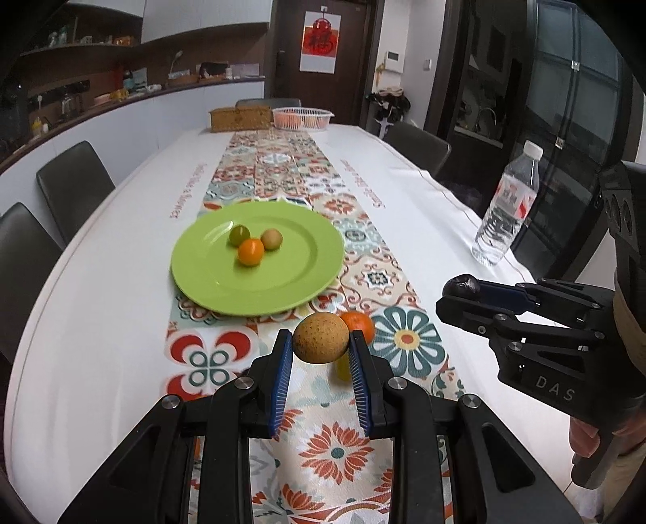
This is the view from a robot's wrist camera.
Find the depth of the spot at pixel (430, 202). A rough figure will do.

50 centimeters

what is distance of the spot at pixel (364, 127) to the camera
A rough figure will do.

208 centimeters

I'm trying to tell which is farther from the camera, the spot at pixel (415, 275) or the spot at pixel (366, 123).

the spot at pixel (366, 123)

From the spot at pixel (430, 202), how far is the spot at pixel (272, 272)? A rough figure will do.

40 centimeters

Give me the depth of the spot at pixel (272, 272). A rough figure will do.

29 centimeters

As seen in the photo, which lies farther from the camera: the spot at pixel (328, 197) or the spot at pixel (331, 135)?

the spot at pixel (331, 135)

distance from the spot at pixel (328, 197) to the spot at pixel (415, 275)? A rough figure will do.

23 centimeters

